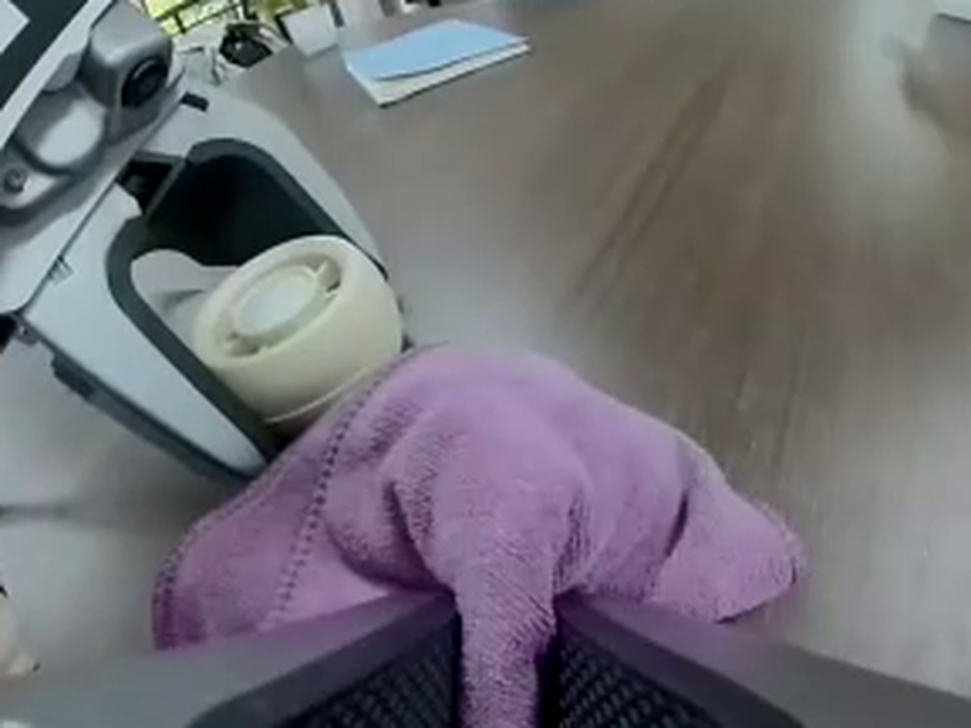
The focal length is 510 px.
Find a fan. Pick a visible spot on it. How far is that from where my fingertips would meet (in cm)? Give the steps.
Where the fingertips would meet: pixel (484, 586), depth ≈ 10.7 cm
Fan: pixel (281, 328), depth ≈ 15.2 cm
Forward = object depth − fingertip depth = 15.2 − 10.7 = 4.5 cm
Right of the fingertips ≈ -6.7 cm
Down from the fingertips ≈ -5.9 cm
Total distance = √(forward² + right² + down²) = √(4.5² + (-6.7)² + (-5.9)²) = 10.0 cm
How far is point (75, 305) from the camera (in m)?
0.115
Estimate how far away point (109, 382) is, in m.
0.120
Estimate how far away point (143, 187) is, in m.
0.150
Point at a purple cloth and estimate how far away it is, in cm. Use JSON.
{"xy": [483, 503], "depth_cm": 10.3}
